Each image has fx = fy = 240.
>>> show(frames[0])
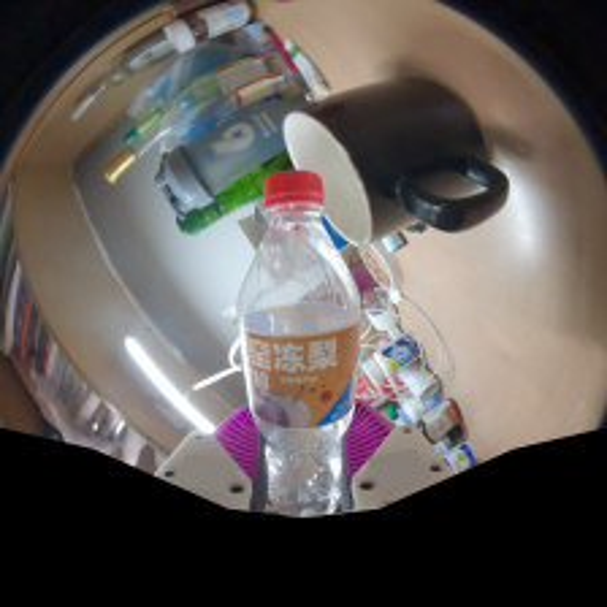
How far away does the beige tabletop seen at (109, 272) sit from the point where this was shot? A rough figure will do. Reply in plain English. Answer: The camera is separated from the beige tabletop seen at (109, 272) by 411 mm.
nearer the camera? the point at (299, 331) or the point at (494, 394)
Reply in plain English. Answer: Of the point at (299, 331) and the point at (494, 394), the shallower in depth is the point at (299, 331).
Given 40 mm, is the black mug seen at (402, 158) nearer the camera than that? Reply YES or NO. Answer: NO
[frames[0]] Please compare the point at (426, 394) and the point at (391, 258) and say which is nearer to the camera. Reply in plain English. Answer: Of the point at (426, 394) and the point at (391, 258), nearest the camera position is the point at (391, 258).
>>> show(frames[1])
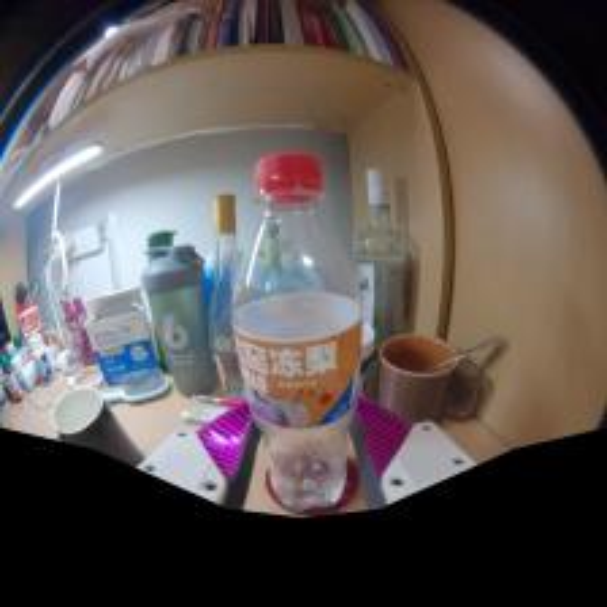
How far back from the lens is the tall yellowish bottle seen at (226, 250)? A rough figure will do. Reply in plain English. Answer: Relative to the camera, the tall yellowish bottle seen at (226, 250) sits at a depth of 279 mm.
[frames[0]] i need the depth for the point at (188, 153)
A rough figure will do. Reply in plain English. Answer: The z-distance from the camera to the point at (188, 153) is 213 mm.
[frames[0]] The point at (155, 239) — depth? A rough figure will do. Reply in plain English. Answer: The point at (155, 239) lies at roughly 507 mm from the camera.
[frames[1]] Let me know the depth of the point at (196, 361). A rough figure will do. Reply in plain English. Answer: The estimated depth of the point at (196, 361) from the camera is 307 mm.
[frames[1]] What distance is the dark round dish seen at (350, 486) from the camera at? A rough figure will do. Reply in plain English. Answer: The camera's distance to the dark round dish seen at (350, 486) comes out to 167 mm.
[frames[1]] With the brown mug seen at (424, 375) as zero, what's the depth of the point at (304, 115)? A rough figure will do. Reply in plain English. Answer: The front-to-back separation from the brown mug seen at (424, 375) back to the point at (304, 115) is 169 mm.
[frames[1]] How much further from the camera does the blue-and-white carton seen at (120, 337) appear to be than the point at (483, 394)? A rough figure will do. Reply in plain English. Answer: Along the optical axis, the blue-and-white carton seen at (120, 337) is offset behind the point at (483, 394) by 97 mm.
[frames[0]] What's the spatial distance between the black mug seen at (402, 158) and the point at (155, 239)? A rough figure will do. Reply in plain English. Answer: The distance separating the black mug seen at (402, 158) and the point at (155, 239) is roughly 615 mm.
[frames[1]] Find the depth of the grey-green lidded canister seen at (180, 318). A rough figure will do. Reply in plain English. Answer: The camera is separated from the grey-green lidded canister seen at (180, 318) by 280 mm.
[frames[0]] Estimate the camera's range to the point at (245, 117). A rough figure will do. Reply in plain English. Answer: The camera depth at the point at (245, 117) is 219 mm.
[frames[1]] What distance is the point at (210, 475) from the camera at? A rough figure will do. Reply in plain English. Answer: From the lens, the point at (210, 475) is about 60 mm away.
